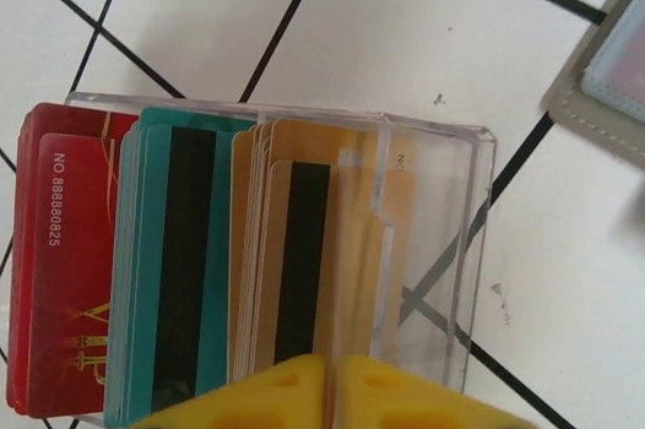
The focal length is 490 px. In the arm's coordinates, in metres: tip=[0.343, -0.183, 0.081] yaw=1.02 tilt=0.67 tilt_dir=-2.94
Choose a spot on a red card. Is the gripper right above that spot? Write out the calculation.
Red card: at (76, 164)
Spot straight below the gripper: (427, 317)
Error right in the picture ≈ -0.087 m
Error up in the picture ≈ 0.045 m
Picture right, in the arm's axes = (cos(yaw), sin(yaw)) = (cos(1.02), sin(1.02)) = (0.523, 0.852)
Picture up, in the arm's axes = (-sin(yaw), cos(yaw)) = (-0.852, 0.523)
Move = error right · picture right + error up · picture up = -0.087 · (0.523, 0.852) + 0.045 · (-0.852, 0.523) = (-0.084, -0.051) m
Goal = tip + move = (0.343, -0.183) + (-0.084, -0.051) = (0.259, -0.234) m
Length of the move = √((-0.084)² + (-0.051)²) = 0.098 m
Lined up (within 0.02 m)? 0.098 ≥ 0.02, so no
